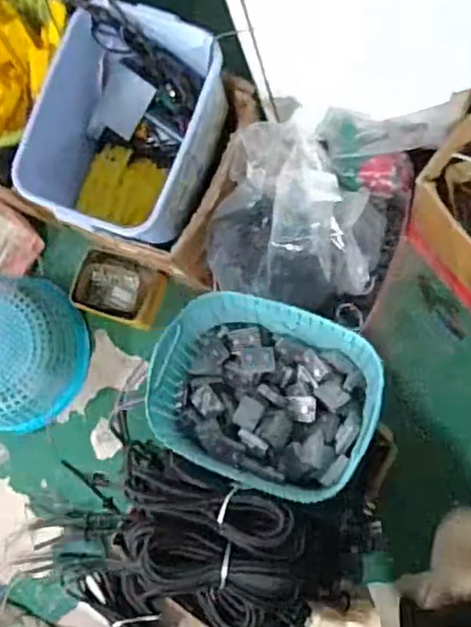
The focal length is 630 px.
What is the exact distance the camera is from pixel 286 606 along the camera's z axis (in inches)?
33.92

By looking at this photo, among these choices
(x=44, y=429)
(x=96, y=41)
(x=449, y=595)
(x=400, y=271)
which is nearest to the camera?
(x=449, y=595)

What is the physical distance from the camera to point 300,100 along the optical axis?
100.7cm

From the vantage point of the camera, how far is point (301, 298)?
3.074 ft

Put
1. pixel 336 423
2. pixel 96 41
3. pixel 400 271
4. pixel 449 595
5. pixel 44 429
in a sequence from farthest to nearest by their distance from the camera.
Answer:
pixel 44 429 → pixel 400 271 → pixel 96 41 → pixel 449 595 → pixel 336 423

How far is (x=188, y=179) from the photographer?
1.00m

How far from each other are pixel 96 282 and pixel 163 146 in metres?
0.31

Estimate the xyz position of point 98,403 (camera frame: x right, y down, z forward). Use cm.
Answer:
(-26.6, 17.7, 125.5)

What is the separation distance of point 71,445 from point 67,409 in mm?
70

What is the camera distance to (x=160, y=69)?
1.01 metres

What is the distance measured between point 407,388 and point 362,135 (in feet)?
1.48

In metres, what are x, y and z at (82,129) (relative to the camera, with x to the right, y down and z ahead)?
(-0.241, -0.293, 1.051)

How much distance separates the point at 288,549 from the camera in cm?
81.4

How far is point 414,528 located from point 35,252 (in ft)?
2.97

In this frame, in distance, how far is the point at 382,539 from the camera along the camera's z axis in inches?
42.43

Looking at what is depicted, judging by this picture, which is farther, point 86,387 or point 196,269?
point 86,387

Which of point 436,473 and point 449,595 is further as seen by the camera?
point 436,473

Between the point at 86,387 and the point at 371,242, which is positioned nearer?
the point at 371,242

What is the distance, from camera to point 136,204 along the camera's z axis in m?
1.09

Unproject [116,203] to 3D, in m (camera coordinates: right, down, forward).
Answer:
(-0.196, -0.182, 1.084)

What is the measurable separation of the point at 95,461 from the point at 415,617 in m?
0.65

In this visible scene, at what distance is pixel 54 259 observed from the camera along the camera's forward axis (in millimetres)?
1323

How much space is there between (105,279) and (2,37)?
0.45 m
